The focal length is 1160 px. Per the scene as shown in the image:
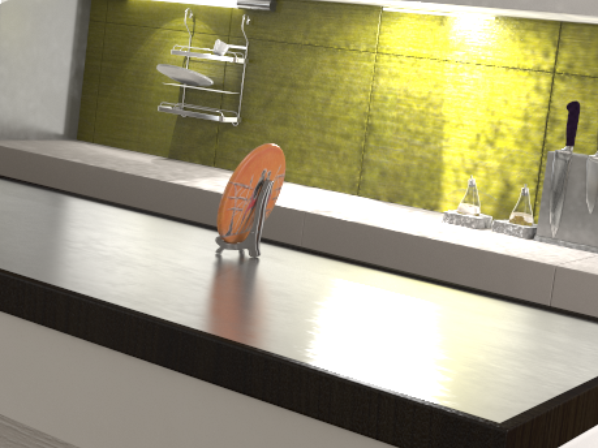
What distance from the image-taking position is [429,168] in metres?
3.22

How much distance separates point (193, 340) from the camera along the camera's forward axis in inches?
54.4

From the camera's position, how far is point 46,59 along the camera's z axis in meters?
3.73

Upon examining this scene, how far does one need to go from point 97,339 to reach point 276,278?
0.40 meters

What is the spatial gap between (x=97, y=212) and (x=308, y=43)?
1388mm

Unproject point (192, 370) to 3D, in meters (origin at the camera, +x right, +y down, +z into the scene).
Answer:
(-0.13, 0.17, 1.39)

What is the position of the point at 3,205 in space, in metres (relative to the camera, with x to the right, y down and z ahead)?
(-0.55, -0.03, 2.13)

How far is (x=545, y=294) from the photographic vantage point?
2.58 meters

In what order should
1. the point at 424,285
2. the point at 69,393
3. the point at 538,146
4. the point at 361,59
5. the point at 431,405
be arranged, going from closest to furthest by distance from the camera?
the point at 431,405 < the point at 69,393 < the point at 424,285 < the point at 538,146 < the point at 361,59

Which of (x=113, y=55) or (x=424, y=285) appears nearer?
(x=424, y=285)

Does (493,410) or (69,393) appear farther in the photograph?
(69,393)

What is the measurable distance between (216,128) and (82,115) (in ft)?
1.89

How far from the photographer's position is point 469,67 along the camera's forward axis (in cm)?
314

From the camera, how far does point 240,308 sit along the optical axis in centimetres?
156

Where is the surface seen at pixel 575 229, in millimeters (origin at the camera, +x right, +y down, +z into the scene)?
(661, 12, 2856)

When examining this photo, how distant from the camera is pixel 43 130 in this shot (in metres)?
3.79

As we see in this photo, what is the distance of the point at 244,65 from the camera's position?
352 centimetres

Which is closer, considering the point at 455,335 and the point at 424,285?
the point at 455,335

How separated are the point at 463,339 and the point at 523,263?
108cm

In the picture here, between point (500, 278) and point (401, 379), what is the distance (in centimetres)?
135

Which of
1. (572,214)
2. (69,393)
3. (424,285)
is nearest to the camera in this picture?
(69,393)

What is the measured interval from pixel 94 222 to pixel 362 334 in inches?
29.1

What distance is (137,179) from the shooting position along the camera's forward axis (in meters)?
3.19
